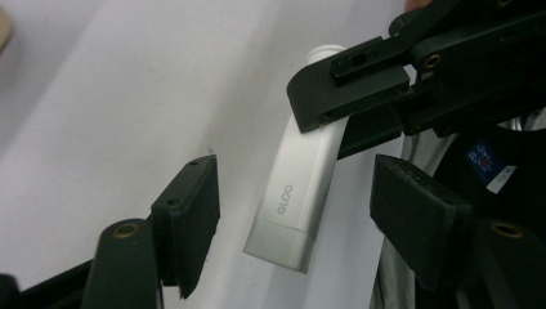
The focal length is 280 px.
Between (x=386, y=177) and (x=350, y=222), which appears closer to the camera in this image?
(x=386, y=177)

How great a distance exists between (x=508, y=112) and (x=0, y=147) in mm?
268

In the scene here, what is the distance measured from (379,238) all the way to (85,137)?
198 millimetres

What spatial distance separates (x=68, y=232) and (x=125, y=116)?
75 millimetres

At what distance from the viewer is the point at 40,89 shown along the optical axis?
0.18m

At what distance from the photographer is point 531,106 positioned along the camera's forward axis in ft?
0.40

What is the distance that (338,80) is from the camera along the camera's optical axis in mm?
95

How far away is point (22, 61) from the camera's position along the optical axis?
0.586 ft

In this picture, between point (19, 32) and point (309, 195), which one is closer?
point (309, 195)

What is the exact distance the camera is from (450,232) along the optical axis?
0.06m

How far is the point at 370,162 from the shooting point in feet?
0.66

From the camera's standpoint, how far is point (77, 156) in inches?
6.62

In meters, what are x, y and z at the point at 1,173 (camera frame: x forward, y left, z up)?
(0.159, 0.155, -0.011)

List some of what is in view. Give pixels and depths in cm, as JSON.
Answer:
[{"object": "white glue stick", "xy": [299, 198], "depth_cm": 9.2}]

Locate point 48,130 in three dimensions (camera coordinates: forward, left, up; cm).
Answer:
(16.9, 13.7, 1.5)

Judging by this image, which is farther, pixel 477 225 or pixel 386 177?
pixel 386 177

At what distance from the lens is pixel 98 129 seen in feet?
0.57

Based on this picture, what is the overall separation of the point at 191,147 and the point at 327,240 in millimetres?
106
